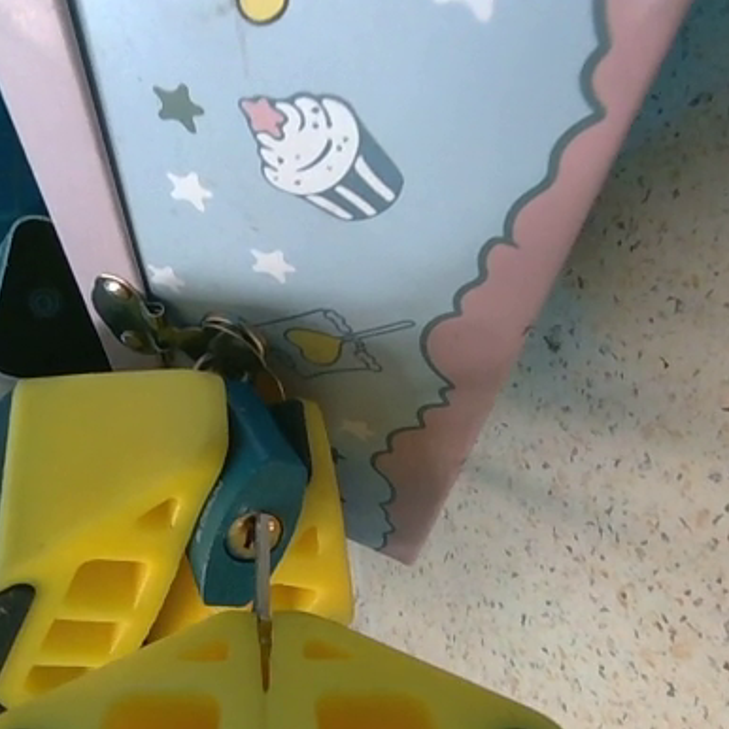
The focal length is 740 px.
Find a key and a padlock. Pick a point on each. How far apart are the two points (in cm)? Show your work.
Key: at (263, 595), depth ≈ 9.4 cm
Padlock: at (238, 490), depth ≈ 9.8 cm
Offset across the image ≈ 1.3 cm
Depth offset = 9.8 - 9.4 = 0.4 cm
Total distance = √(offset across the image² + depth offset²) = √(1.3² + 0.4²) = 1.4 cm
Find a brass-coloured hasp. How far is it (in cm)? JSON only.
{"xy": [123, 308], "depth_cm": 11.8}
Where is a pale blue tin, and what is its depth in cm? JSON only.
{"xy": [405, 161], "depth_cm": 7.9}
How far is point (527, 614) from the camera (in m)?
0.245
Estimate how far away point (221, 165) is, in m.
0.089
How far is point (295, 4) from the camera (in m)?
0.069
